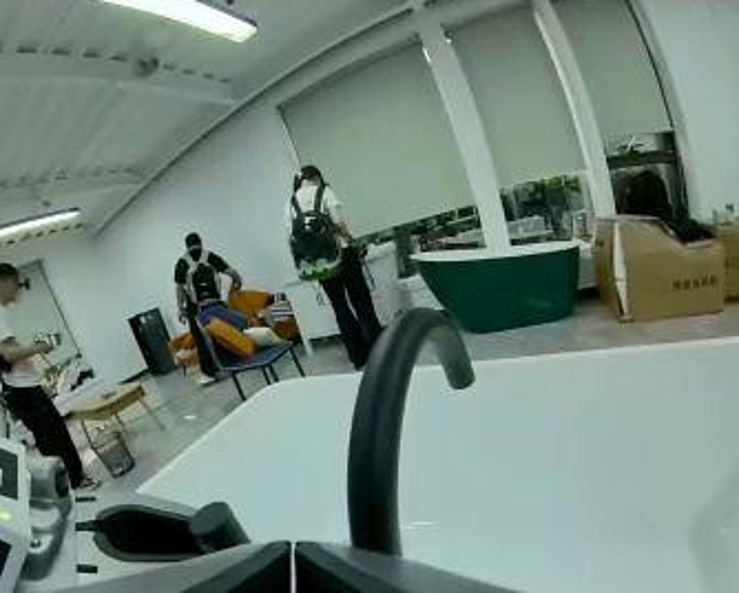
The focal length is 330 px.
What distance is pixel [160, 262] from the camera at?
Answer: 3.97m
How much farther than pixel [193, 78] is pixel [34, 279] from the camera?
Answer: 0.76m
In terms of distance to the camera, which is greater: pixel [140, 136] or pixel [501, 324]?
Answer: pixel [140, 136]
